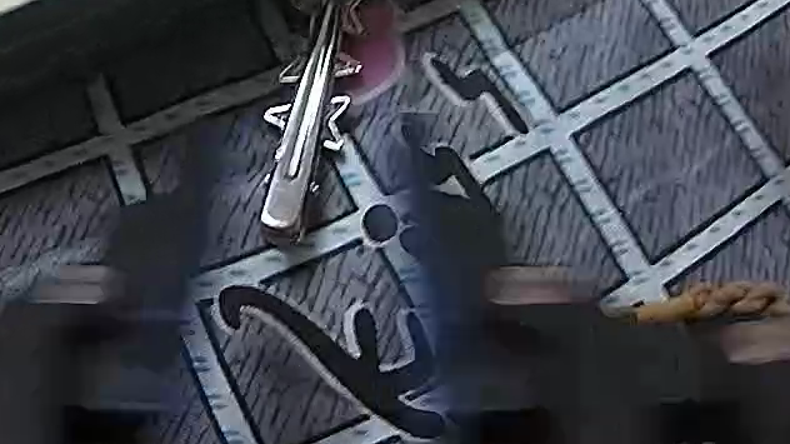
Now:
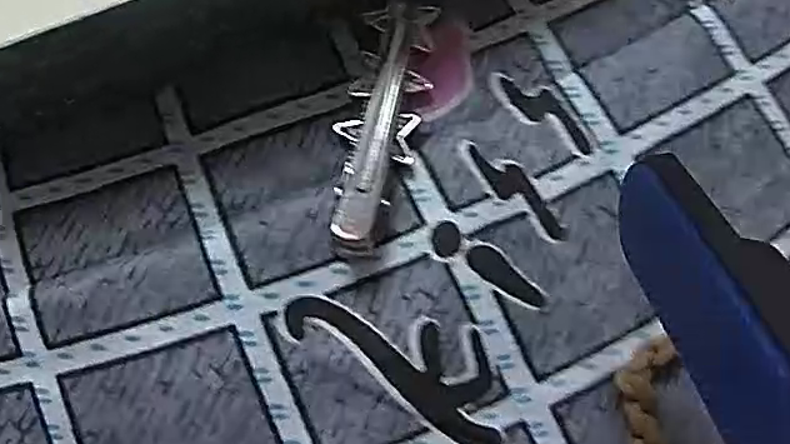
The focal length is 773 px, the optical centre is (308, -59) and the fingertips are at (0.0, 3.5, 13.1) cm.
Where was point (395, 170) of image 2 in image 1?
[325, 156]
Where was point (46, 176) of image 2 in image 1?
out of view
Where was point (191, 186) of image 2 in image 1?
[123, 177]
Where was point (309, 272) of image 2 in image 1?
[242, 260]
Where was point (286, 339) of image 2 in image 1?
[222, 328]
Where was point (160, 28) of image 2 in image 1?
[88, 18]
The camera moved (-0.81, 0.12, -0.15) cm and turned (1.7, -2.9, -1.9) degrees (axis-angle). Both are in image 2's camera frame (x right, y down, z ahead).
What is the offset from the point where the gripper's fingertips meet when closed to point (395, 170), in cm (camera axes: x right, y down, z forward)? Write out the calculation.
Same point in image 1: (325, 156)
Lens distortion: too large to triangulate
Depth ≈ 15.6 cm
Right of the camera ≈ 1.8 cm
Down from the camera ≈ 4.8 cm
From the fingertips = (right, down, depth) - fingertips = (1.8, 4.8, 15.6) - (0.0, 3.5, 13.1) = (1.8, 1.3, 2.5) cm
Between the fingers? no
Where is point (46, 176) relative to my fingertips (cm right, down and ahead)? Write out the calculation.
Same point in image 1: out of view, so can't triangulate
Depth ≈ 15.7 cm
Right of the camera ≈ -5.7 cm
Down from the camera ≈ 5.2 cm
From the fingertips = (right, down, depth) - fingertips = (-5.7, 5.2, 15.7) - (0.0, 3.5, 13.1) = (-5.7, 1.7, 2.6) cm
Between the fingers? no
